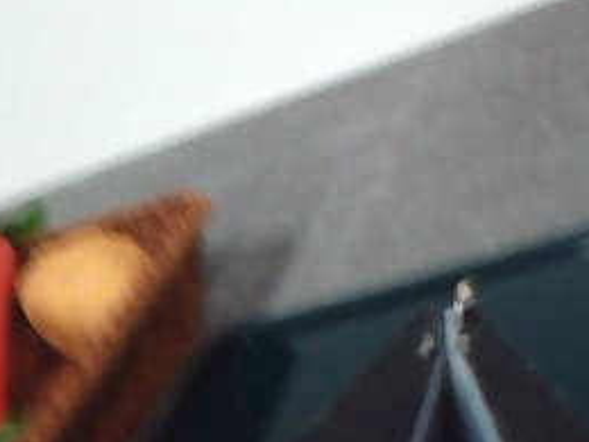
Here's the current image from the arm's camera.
Prompt: closer one? the spot at <494, 257> / the spot at <556, 107>
Response: spot at <494, 257>

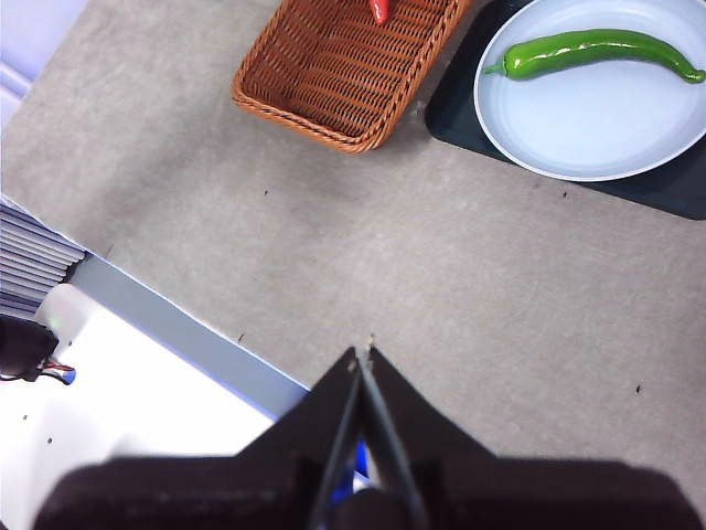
Prompt: closer one? the spot at <534, 308> / the spot at <456, 452>
Response: spot at <456, 452>

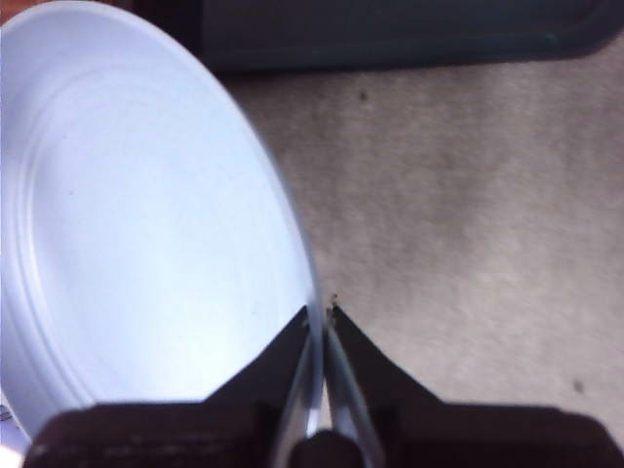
Prompt: closer one? the plate at <147, 224> / the spot at <325, 36>
Response: plate at <147, 224>

